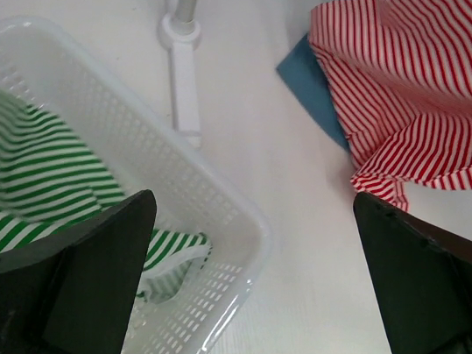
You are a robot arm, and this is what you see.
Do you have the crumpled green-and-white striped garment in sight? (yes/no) Yes.
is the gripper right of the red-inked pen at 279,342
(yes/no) No red-inked pen in this image.
